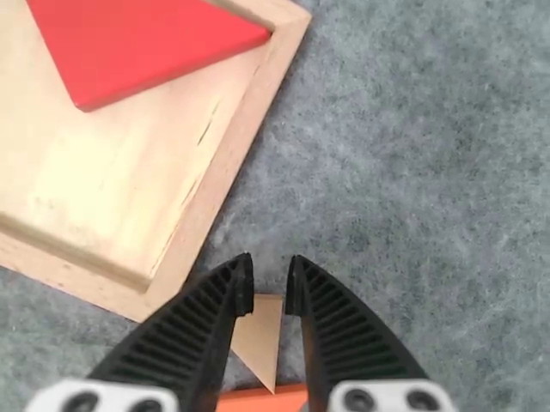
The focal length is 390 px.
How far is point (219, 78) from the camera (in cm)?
14.1
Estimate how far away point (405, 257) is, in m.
0.153
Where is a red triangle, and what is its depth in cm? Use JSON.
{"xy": [113, 49], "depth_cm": 12.9}
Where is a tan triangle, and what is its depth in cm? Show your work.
Location: (254, 343)
Endpoints: (252, 371), (259, 294)
Size in pixels = sqrt((259 - 252)**2 + (371 - 294)**2) = 77 px
Physical size ~ 2.8 cm
Depth = focal length * physical size / size in pixels = 390 * 2.8 / 77 = 14.2 cm
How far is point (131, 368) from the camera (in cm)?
8.0
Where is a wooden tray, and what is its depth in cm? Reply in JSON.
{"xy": [113, 190], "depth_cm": 13.8}
